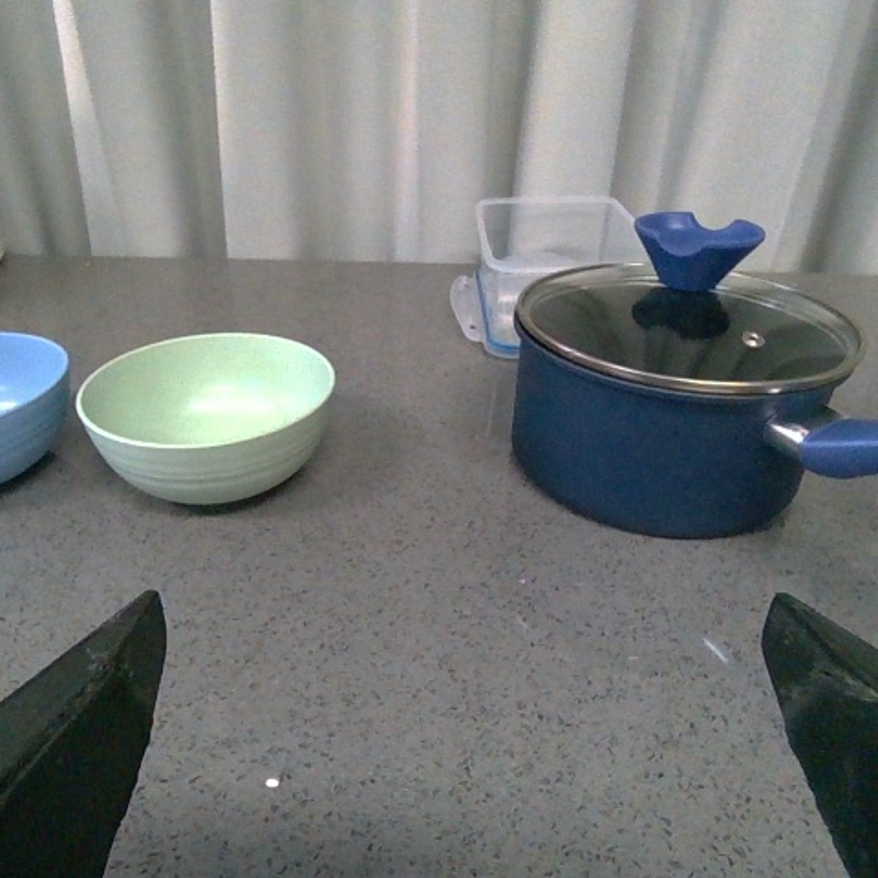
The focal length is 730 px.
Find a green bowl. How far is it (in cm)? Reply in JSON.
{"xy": [200, 419], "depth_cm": 44.8}
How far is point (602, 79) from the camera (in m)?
0.650
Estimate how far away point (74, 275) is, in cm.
74.6
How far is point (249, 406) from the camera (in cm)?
45.8
